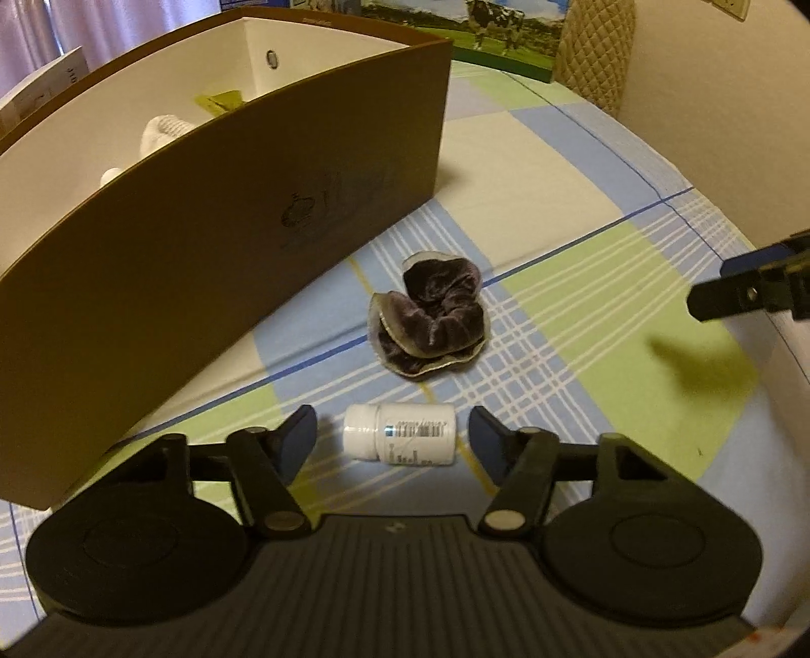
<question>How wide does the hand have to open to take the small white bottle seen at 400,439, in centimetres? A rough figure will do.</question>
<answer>3 cm</answer>
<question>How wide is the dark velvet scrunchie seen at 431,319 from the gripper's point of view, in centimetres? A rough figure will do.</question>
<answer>6 cm</answer>
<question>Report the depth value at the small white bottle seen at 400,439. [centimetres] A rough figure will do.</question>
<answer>15 cm</answer>
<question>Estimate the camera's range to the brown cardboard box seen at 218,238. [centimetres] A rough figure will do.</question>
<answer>14 cm</answer>
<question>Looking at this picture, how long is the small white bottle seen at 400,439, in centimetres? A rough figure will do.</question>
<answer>5 cm</answer>
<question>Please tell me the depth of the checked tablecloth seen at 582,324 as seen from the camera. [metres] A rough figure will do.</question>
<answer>0.21 m</answer>
